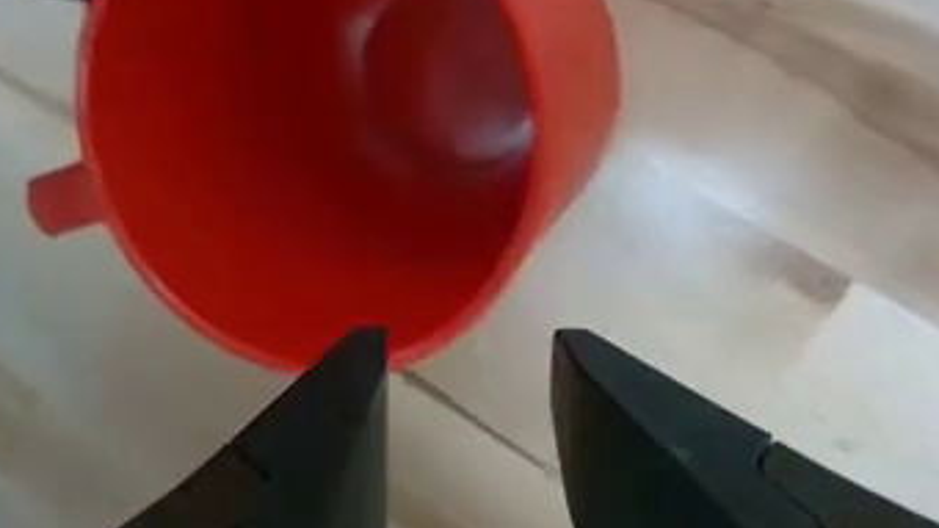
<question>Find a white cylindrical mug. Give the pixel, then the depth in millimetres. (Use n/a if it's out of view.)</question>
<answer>n/a</answer>
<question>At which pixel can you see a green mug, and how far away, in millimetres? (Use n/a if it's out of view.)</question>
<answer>n/a</answer>
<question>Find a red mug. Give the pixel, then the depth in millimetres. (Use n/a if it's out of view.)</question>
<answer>(x=343, y=106), 220 mm</answer>
